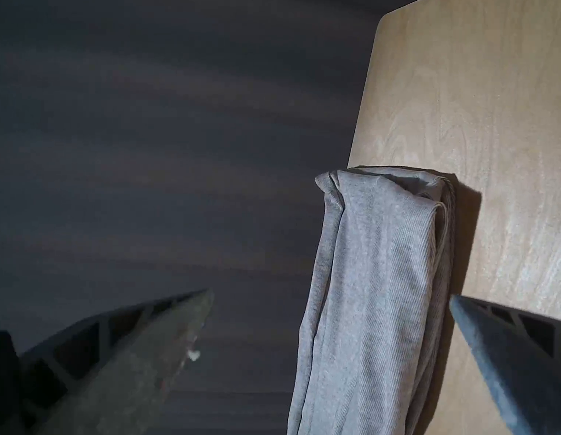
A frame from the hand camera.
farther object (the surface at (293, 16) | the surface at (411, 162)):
the surface at (293, 16)
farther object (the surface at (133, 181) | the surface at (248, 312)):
the surface at (248, 312)
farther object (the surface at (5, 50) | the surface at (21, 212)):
the surface at (21, 212)
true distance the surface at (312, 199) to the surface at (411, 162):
70.7 centimetres
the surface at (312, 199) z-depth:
101.3 centimetres
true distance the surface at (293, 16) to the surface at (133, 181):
57.9 centimetres
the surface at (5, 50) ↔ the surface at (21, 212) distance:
41.1 centimetres
